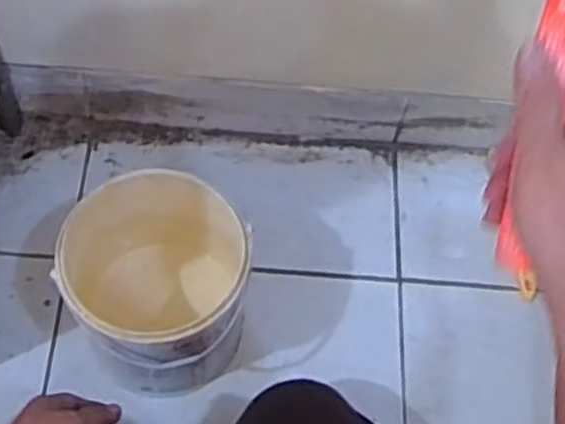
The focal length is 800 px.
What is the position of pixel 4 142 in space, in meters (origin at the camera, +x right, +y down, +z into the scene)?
(-0.365, -0.091, 1.039)

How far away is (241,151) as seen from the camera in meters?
1.066

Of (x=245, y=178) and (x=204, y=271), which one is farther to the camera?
(x=245, y=178)

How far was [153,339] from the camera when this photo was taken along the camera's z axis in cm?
74.0

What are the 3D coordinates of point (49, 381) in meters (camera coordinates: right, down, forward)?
(-0.264, 0.192, 0.897)

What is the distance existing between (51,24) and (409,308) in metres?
0.536

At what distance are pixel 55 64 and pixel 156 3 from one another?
181mm

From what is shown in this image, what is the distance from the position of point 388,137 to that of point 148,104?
0.320 meters

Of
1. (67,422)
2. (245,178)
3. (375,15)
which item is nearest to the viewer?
(67,422)

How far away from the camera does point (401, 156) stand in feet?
3.552

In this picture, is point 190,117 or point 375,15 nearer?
point 375,15

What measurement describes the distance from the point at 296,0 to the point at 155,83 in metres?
0.234

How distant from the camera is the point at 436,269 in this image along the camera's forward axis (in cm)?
99.4

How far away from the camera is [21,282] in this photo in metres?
0.933

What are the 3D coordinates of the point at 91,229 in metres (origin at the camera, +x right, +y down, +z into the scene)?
(-0.198, 0.018, 0.823)

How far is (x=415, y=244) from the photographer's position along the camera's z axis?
1013 millimetres

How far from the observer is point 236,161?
1049mm

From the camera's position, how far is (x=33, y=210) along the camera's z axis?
994mm

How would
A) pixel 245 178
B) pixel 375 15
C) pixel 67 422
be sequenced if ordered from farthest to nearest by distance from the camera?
pixel 245 178
pixel 375 15
pixel 67 422

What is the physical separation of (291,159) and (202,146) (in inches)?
4.76

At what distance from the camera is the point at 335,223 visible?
3.314 feet

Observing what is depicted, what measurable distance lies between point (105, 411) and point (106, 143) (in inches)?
19.58

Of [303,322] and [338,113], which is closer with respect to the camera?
[303,322]
